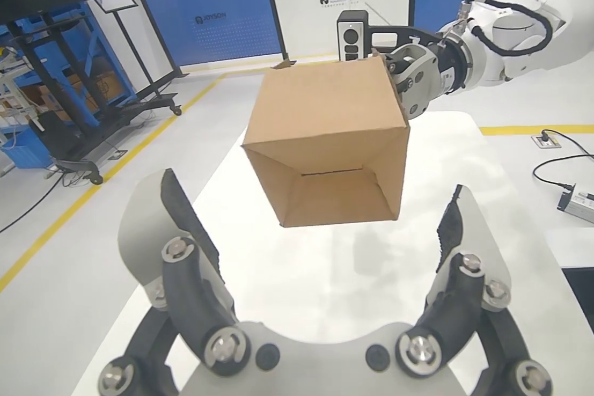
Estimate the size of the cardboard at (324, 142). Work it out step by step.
Physical size ≈ 8.2 cm
Endpoints: (243, 148), (408, 136)
Size in the image = sqrt((408 - 243)^2 + (148 - 136)^2) = 165 px
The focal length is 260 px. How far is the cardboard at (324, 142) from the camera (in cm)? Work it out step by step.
Distance from the camera = focal length * physical size / size in the image = 260 * 8.2 / 165 = 12.9 cm
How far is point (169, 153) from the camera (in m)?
1.87
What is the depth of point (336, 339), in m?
0.29
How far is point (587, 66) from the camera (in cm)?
204.1
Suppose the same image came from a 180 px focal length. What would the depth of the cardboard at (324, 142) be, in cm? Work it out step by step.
Distance from the camera = focal length * physical size / size in the image = 180 * 8.2 / 165 = 8.9 cm
